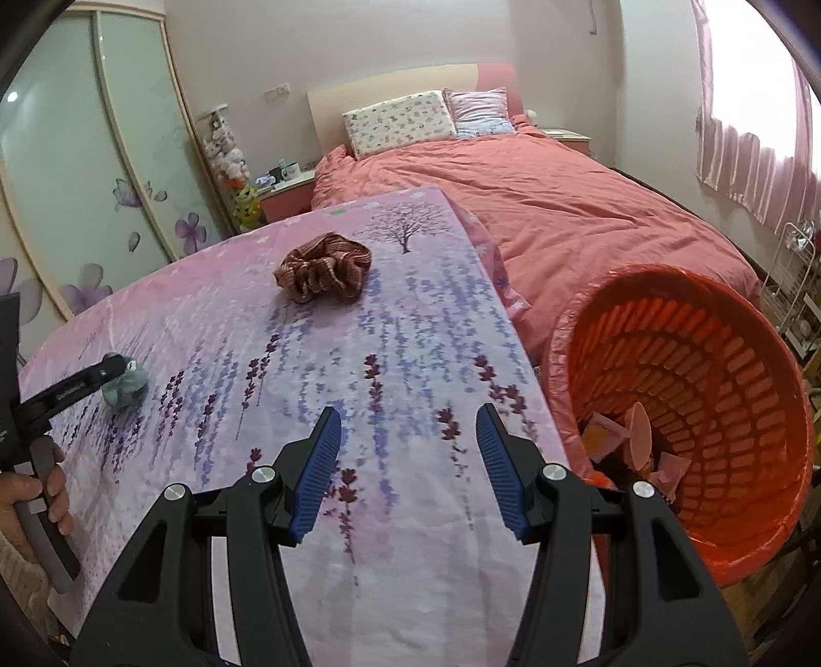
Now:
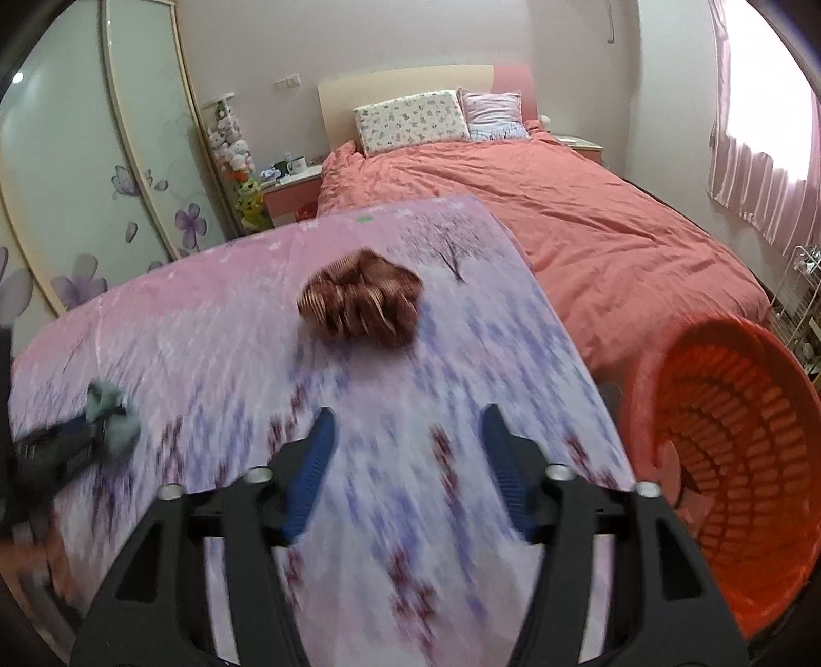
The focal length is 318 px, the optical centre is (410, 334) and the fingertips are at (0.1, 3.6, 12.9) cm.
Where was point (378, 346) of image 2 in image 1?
[334, 302]
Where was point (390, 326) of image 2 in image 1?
[341, 284]
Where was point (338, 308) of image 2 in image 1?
[304, 276]
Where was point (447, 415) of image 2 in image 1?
[380, 347]
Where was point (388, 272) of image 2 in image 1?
[343, 246]
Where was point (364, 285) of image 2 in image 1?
[324, 257]
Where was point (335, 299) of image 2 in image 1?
[302, 269]
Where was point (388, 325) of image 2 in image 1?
[340, 283]
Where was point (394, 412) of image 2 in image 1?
[340, 346]
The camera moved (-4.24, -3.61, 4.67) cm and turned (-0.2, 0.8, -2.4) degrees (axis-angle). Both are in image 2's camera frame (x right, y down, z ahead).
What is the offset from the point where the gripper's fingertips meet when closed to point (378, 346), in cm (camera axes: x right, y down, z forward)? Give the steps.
In image 1: (334, 302)
Lens distortion: small
Corrected for the turn = (334, 302) rotated by (0.2, -0.8, 2.4) degrees = (331, 298)
Disparity in y = 298 - 346 = -48 px
Pixels from centre = 298 - 334 = -36 px
Depth = (focal length * move down - pixels from centre * move ahead) / disparity = (318 * (-3.61) - (-36) * 4.67) / (-48) = (-1147.98 - (-168.12)) / (-48) = -979.86 / (-48) = 20.4 cm
Right of the camera = (x - centre x) * depth / focal length = (378 - 410) * 20.4 / 318 = -2.1 cm
Down from the camera = (y - centre y) * depth / focal length = (346 - 334) * 20.4 / 318 = 0.8 cm
From the fingertips = (right, down, depth) - fingertips = (-2.1, 0.8, 20.4) - (0.1, 3.6, 12.9) = (-2.2, -2.8, 7.5) cm
Between the fingers? no
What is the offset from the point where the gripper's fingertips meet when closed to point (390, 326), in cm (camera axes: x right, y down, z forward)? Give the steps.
In image 1: (341, 284)
Lens distortion: small
Corrected for the turn = (341, 284) rotated by (0.2, -0.8, 2.4) degrees = (338, 280)
Disparity in x = 338 - 390 = -52 px
Pixels from centre = 338 - 410 = -72 px
Depth = (focal length * move right - pixels from centre * move ahead) / disparity = (318 * (-4.24) - (-72) * 4.67) / (-52) = (-1348.32 - (-336.24)) / (-52) = -1012.08 / (-52) = 19.5 cm
Right of the camera = (x - centre x) * depth / focal length = (390 - 410) * 19.5 / 318 = -1.2 cm
Down from the camera = (y - centre y) * depth / focal length = (326 - 334) * 19.5 / 318 = -0.5 cm
From the fingertips = (right, down, depth) - fingertips = (-1.2, -0.5, 19.5) - (0.1, 3.6, 12.9) = (-1.3, -4.1, 6.6) cm
Between the fingers? no
